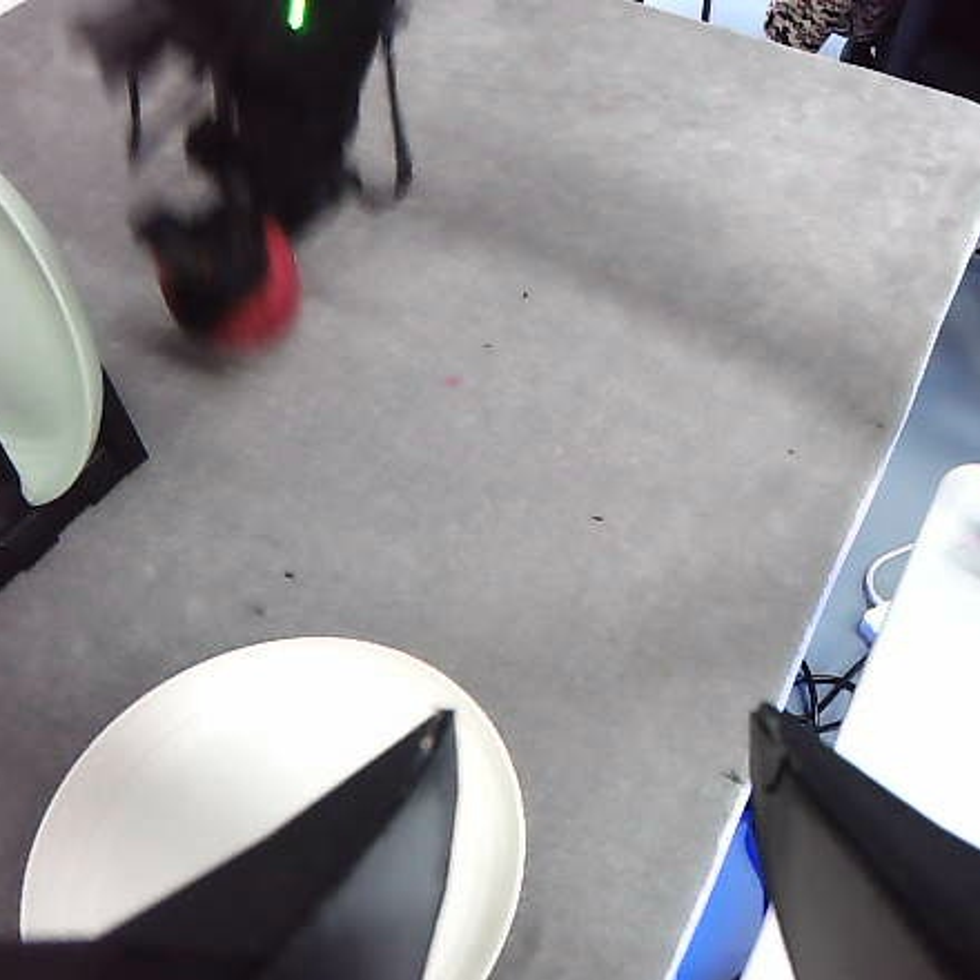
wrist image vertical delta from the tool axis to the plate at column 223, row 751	Down: 7.2 inches.
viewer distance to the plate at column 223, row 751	18.2 inches.
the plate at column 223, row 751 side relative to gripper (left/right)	Left.
